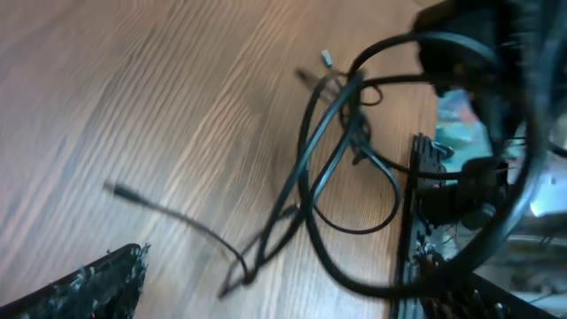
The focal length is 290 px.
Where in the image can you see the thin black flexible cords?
(304, 178)

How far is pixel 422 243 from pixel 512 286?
2.026 m

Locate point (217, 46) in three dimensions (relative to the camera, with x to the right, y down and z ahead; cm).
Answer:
(-10.2, -17.3, 43.9)

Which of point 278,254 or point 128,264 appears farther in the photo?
point 278,254

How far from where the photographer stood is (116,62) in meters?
0.366

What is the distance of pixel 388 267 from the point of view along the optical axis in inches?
17.98

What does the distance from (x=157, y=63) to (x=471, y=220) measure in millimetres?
484

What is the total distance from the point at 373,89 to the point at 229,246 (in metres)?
0.403

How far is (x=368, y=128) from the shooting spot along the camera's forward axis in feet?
1.733

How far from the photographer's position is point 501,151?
135mm

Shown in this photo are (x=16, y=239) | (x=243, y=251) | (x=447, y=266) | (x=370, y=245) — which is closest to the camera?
(x=447, y=266)

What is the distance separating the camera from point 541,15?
12.8cm

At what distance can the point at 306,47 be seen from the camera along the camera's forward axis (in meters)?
0.521

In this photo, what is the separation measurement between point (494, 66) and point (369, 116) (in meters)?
0.408

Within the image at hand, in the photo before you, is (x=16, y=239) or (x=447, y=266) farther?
(x=16, y=239)

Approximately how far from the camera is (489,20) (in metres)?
0.144

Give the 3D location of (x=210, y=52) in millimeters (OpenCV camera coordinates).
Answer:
(-111, -161, 430)

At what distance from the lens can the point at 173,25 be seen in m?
0.417
